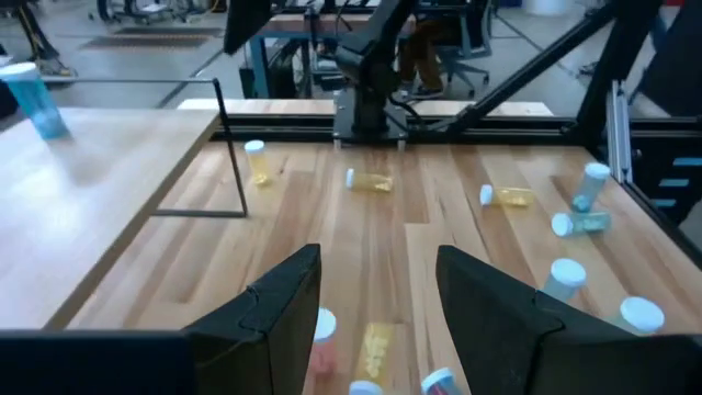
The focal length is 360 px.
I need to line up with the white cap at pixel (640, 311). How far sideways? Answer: That's 21.0 cm right.
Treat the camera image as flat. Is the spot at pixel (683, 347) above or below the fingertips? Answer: The spot at pixel (683, 347) appears below the fingertips in the camera image.
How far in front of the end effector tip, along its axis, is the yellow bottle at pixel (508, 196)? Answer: About 34.4 cm, forward only.
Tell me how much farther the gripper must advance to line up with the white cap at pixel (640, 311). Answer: Around 12.9 cm to go.
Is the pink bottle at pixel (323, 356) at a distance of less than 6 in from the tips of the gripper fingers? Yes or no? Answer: No.
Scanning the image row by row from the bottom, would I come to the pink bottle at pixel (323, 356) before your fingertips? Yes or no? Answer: Yes.
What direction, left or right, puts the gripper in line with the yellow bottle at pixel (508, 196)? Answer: Right, that's it.
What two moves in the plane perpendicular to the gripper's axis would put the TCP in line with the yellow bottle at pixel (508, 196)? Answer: Move the gripper 19.3 cm right and 10.0 cm down.
